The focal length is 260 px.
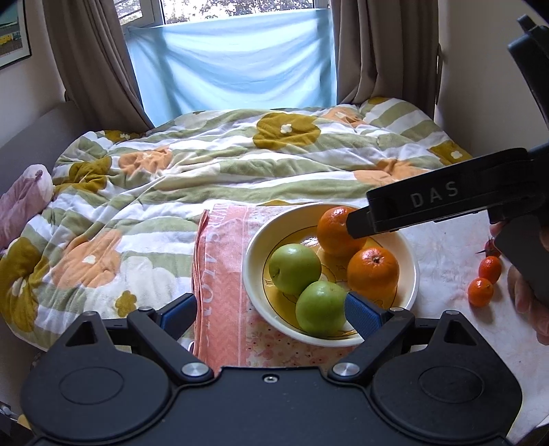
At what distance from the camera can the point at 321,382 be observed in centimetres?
5.9

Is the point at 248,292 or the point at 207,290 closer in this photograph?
the point at 248,292

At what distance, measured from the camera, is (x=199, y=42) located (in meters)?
1.076

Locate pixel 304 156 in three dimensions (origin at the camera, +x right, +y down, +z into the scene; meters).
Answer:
(0.115, -0.278, 0.835)

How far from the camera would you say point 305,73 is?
4.113ft

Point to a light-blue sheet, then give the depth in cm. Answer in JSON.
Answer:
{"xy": [233, 65], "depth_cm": 120.0}

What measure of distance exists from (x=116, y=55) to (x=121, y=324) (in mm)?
1508

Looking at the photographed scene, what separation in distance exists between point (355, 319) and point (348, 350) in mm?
139

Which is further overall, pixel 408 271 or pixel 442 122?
pixel 442 122

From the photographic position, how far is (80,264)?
0.593 m

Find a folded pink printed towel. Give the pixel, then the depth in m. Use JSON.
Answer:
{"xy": [220, 268], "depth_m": 0.325}

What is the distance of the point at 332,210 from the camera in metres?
0.298

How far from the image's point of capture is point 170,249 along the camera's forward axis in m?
0.633

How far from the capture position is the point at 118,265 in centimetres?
60.8

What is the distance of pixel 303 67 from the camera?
48.21 inches

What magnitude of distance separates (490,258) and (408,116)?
0.961 metres

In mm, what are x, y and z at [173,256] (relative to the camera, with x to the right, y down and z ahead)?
(-247, 46, 615)

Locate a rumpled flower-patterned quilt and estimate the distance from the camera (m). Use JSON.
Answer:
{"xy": [206, 165], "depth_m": 0.837}

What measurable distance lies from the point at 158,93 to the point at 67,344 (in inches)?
63.78

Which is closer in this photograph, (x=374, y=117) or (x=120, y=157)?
(x=120, y=157)
